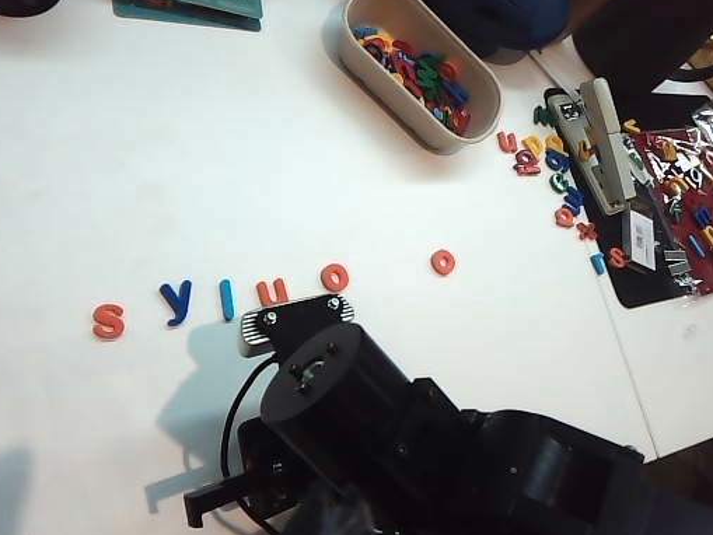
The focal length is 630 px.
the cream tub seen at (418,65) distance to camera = 66 cm
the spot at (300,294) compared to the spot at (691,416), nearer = the spot at (300,294)
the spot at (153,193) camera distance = 51 cm
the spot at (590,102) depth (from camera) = 73 cm
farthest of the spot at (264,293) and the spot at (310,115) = the spot at (310,115)
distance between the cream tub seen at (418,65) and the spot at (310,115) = 14 cm
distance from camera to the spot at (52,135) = 49 cm
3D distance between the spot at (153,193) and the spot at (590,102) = 50 cm
